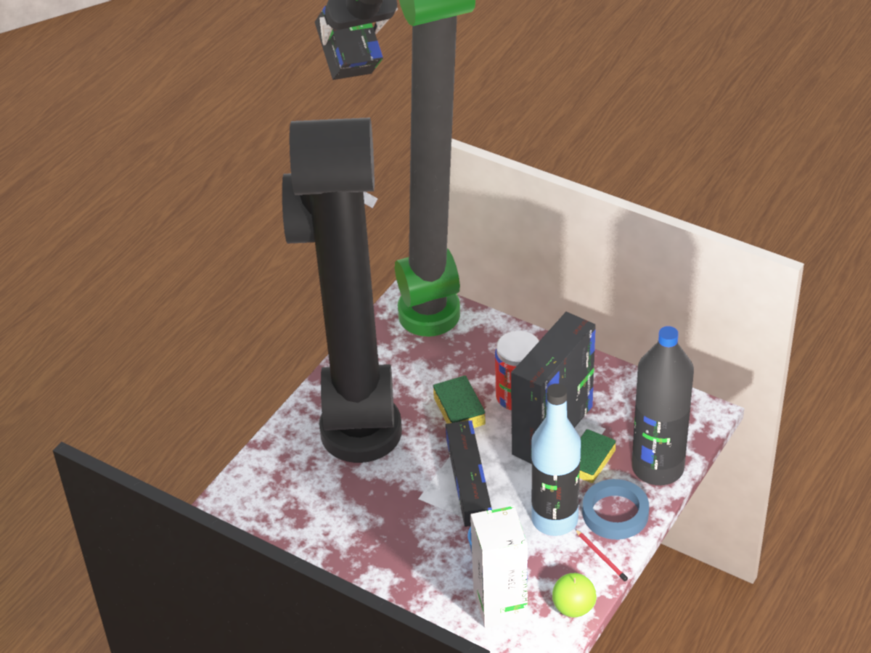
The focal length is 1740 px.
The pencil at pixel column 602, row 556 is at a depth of 2.8m.
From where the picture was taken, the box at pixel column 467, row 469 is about 2.9m away.
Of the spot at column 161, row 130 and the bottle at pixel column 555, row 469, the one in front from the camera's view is the bottle at pixel column 555, row 469.
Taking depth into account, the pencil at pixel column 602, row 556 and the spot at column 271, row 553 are 0.6m apart.
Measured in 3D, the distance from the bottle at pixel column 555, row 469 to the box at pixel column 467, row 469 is 0.2m.
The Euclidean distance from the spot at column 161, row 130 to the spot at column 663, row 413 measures 2.3m.
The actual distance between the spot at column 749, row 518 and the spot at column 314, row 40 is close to 2.2m.
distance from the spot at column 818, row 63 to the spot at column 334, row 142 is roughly 2.6m
